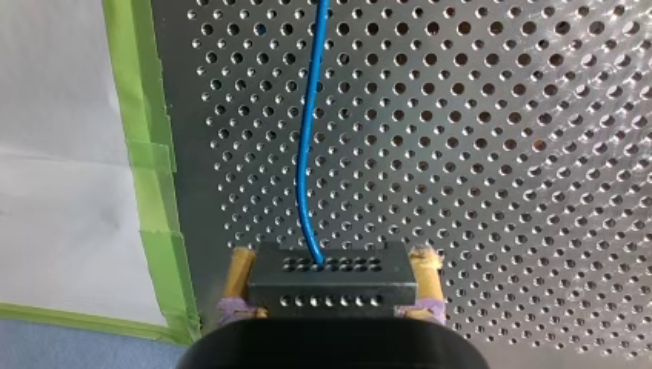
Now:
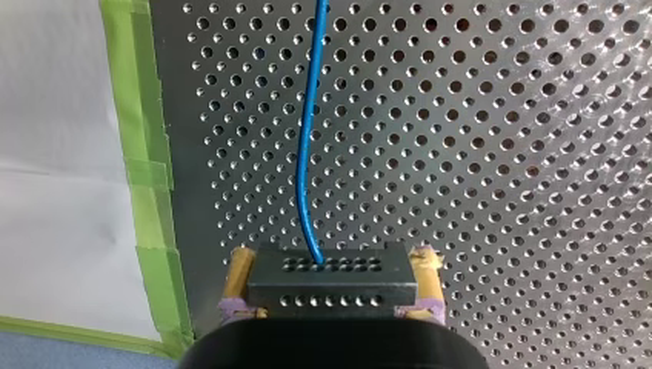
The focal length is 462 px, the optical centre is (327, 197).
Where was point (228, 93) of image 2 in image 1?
[229, 71]
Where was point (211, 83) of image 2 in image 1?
[212, 62]
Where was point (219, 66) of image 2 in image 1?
[219, 44]
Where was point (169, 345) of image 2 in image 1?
[176, 329]
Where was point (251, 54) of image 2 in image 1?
[252, 30]
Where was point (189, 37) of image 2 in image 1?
[189, 14]
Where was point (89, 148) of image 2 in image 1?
[91, 131]
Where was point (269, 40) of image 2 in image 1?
[270, 15]
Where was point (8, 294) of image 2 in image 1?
[13, 281]
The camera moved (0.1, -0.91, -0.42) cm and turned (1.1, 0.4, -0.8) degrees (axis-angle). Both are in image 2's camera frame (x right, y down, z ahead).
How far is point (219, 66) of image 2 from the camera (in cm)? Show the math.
In image 1: (219, 44)
Lens distortion: small
Corrected for the turn = (219, 44) rotated by (-1.1, -0.4, 0.8) degrees = (218, 52)
Parallax in y = 52 - 66 = -14 px
Pixels from centre = 52 - 197 = -145 px
Depth = (focal length * move down - pixels from centre * move ahead) / parallax = (462 * (-0.91) - (-145) * (-0.42)) / (-14) = (-420.42 - 60.9) / (-14) = -481.32 / (-14) = 34.4 cm
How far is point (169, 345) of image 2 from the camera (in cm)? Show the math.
In image 1: (176, 329)
Lens distortion: small
Corrected for the turn = (176, 329) rotated by (-1.1, -0.4, 0.8) degrees = (170, 337)
Parallax in y = 337 - 345 = -8 px, too small to triangulate
Depth ≈ 50.6 cm
